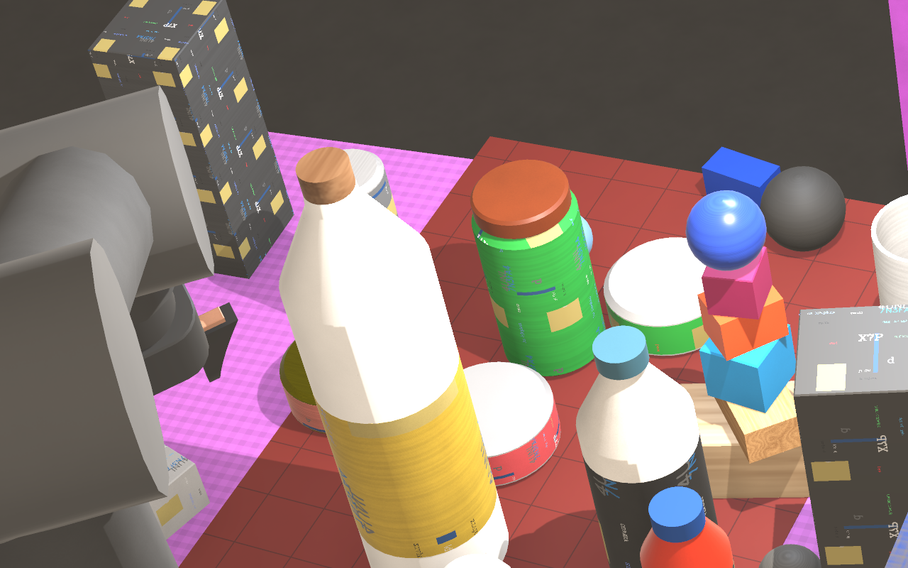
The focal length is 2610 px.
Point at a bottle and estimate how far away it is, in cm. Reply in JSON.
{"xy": [636, 442], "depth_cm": 145.6}
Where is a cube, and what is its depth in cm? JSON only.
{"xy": [750, 373], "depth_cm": 152.8}
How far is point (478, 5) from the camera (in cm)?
344.8
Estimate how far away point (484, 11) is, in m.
3.434
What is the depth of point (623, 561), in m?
1.525
